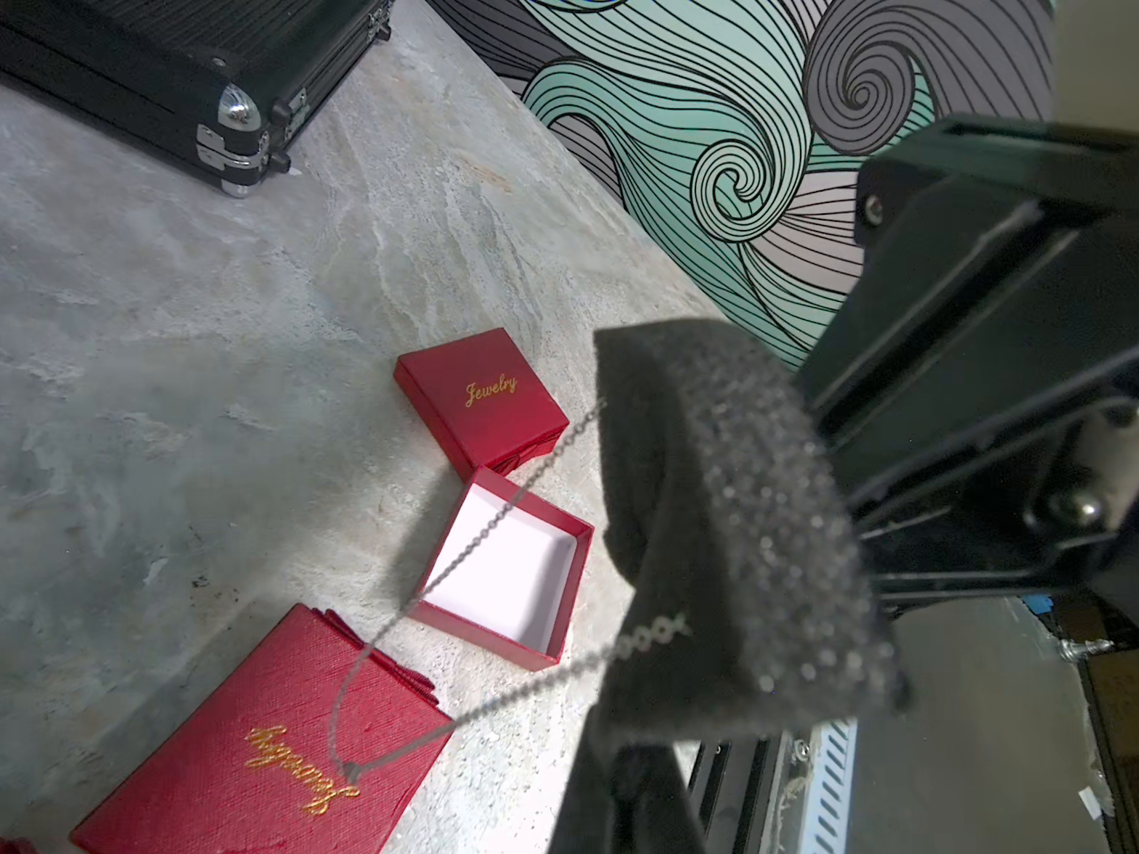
The depth of the red jewelry box @ <479, 397> is three hundred twenty-four millimetres.
The physical width of the red jewelry box @ <479, 397> comes out to eighty-four millimetres.
